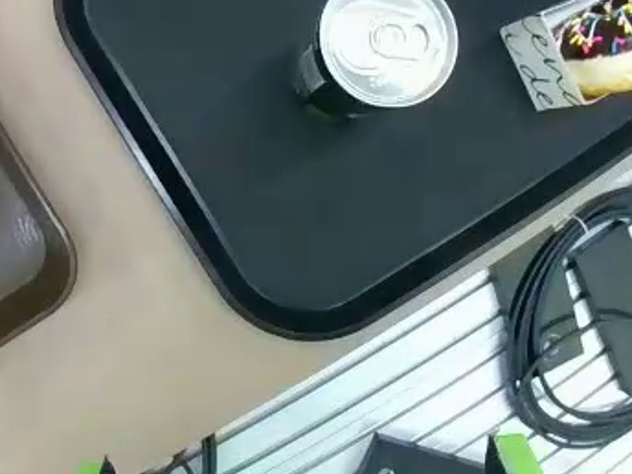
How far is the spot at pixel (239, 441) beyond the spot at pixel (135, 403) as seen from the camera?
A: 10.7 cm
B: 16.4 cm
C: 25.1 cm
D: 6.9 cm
B
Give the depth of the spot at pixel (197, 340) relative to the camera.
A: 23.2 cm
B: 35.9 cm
B
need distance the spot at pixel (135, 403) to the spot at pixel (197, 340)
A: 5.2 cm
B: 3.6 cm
A
